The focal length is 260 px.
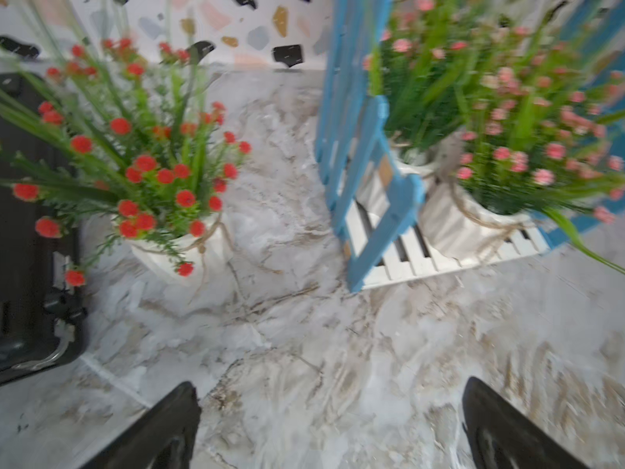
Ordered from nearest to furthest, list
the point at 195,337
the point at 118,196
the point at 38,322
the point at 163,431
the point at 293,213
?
the point at 163,431 < the point at 118,196 < the point at 38,322 < the point at 195,337 < the point at 293,213

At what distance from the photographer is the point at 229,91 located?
425 millimetres

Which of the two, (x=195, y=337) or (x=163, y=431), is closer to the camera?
(x=163, y=431)

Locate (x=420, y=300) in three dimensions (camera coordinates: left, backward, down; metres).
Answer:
(-0.128, -0.298, 0.073)

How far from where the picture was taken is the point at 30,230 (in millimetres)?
230

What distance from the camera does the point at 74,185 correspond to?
0.527ft

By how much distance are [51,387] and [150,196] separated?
19.1 centimetres

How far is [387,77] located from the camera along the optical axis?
20.7 centimetres

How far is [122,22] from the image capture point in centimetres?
41.1

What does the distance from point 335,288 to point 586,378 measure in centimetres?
30.7

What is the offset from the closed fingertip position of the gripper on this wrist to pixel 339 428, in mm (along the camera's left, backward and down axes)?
(-18, -140, 112)

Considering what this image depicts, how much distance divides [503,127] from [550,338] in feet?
0.842

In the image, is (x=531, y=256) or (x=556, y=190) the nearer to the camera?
(x=556, y=190)

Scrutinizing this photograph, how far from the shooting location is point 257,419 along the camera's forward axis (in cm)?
23.1

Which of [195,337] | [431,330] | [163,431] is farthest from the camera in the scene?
[431,330]

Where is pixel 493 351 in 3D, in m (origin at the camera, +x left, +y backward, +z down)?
(-0.205, -0.279, 0.124)

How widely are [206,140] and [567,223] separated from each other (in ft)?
0.929

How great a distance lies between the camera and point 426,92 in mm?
198

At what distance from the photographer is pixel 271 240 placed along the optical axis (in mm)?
314

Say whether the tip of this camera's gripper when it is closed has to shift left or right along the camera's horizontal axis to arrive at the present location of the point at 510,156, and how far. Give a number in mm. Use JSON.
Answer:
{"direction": "right", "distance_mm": 145}

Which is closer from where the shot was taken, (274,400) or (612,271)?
(274,400)

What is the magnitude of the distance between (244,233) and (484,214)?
0.839 ft

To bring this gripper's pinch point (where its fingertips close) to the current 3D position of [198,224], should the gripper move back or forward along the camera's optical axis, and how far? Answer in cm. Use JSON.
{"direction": "forward", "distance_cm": 6.3}

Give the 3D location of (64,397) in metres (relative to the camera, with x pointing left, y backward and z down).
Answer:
(0.204, -0.227, 0.126)

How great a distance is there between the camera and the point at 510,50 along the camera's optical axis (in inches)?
7.64

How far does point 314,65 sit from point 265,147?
22.5cm

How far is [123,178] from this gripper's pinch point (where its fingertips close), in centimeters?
16.6
